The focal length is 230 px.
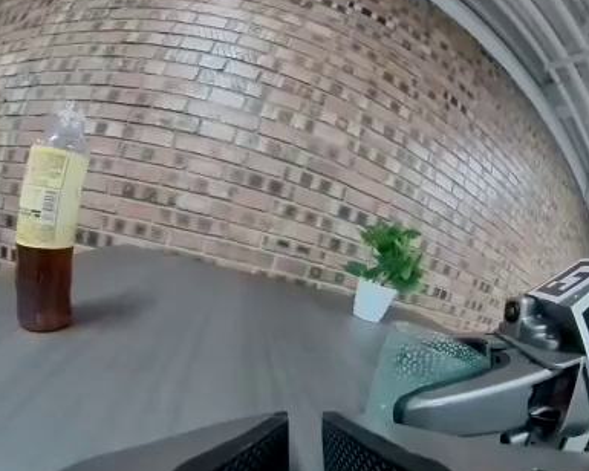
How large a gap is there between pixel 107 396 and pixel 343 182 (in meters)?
0.83

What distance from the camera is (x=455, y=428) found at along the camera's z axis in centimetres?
7.5

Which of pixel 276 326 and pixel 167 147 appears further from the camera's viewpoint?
pixel 167 147

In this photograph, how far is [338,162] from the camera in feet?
2.69

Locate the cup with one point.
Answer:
(427, 369)

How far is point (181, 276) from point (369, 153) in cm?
74.7

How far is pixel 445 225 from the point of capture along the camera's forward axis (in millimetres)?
944

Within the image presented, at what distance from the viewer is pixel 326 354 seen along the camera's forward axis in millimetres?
298

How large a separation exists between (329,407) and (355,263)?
18.40 inches

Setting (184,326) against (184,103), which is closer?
(184,326)

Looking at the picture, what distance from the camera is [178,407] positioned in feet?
0.43

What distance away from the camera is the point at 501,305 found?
1099 millimetres

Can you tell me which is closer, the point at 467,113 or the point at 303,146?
the point at 303,146

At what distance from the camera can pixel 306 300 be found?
59.4 cm

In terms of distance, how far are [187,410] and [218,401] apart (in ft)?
0.09

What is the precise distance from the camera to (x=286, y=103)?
0.77m

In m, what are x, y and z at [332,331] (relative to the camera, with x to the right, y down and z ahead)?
(0.072, 0.178, 0.404)

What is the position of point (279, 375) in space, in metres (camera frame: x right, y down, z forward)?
(-0.018, 0.147, 0.214)
